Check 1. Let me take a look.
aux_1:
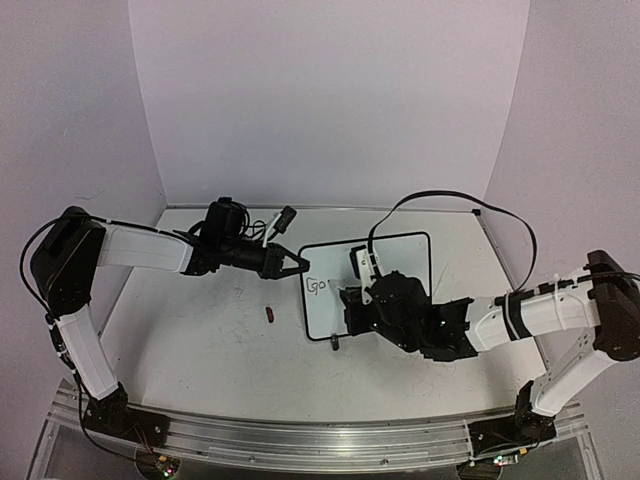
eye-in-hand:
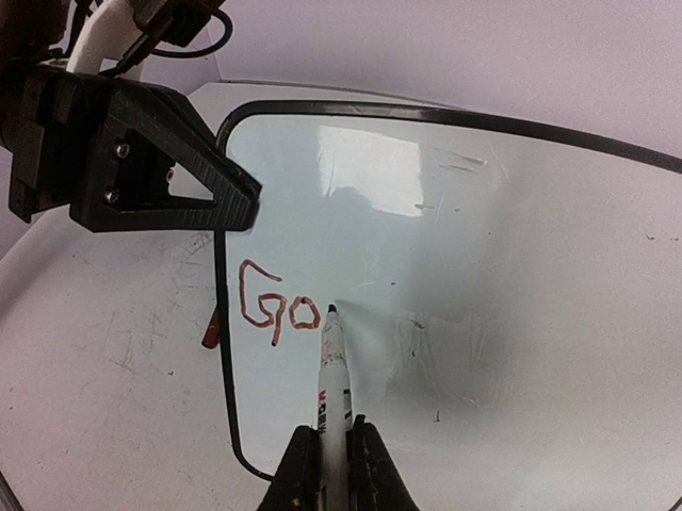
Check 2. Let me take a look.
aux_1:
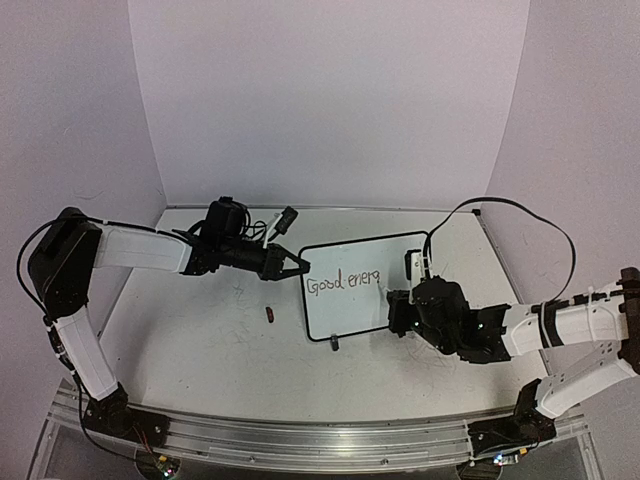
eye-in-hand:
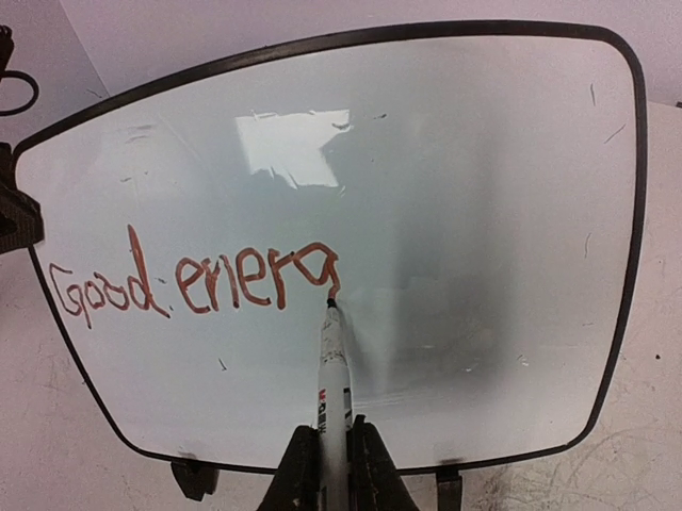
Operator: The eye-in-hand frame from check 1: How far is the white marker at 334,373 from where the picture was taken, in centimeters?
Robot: ~11.2 cm
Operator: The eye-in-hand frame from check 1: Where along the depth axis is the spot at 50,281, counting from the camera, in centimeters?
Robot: ~37.3 cm
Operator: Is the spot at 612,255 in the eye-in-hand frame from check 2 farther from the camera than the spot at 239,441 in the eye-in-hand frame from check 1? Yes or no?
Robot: no
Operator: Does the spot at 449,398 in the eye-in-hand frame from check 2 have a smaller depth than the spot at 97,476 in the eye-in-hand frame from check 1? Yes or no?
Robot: yes
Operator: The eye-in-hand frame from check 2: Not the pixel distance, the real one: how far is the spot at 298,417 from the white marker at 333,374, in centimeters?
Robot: ~7.4 cm
